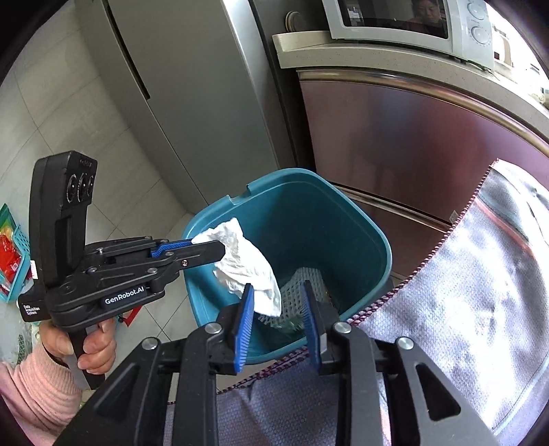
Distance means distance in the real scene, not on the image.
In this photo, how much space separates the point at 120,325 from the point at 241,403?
1.46 metres

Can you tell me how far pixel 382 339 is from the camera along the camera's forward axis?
88mm

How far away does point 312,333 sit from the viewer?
0.08 metres

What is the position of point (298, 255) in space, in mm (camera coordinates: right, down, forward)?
(38, 29, 354)

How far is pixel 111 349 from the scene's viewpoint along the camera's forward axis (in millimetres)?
122

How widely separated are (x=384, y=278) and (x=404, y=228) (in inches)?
17.73

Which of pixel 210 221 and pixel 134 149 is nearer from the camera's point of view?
pixel 210 221

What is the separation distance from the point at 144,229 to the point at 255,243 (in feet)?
4.01

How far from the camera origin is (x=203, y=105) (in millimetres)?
450

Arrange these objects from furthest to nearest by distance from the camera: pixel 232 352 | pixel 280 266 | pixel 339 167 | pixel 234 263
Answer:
pixel 339 167 → pixel 280 266 → pixel 234 263 → pixel 232 352

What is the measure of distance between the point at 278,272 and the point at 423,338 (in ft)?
1.01

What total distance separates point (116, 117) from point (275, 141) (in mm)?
1023

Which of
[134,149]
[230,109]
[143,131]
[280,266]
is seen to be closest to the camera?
[280,266]

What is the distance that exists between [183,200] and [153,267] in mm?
1281

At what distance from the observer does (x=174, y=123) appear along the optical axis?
1.939 ft

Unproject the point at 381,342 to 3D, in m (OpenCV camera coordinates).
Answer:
(0.043, 0.043, 0.071)

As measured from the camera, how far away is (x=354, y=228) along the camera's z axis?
21.5 centimetres

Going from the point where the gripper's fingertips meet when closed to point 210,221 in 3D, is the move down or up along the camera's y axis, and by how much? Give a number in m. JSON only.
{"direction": "up", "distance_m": 0.058}

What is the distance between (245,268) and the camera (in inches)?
7.29

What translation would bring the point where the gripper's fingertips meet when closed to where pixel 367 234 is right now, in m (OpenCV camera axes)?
(0.090, -0.040, 0.067)

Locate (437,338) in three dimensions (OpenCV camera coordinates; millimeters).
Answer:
(82, 51, 75)

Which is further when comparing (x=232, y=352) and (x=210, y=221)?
(x=210, y=221)

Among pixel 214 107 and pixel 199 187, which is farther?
pixel 199 187

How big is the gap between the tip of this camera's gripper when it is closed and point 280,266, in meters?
0.24

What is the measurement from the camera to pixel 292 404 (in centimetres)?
7.7

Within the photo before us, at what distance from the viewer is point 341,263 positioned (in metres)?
0.28

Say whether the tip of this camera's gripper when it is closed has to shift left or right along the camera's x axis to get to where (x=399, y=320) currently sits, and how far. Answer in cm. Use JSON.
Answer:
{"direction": "right", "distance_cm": 6.3}
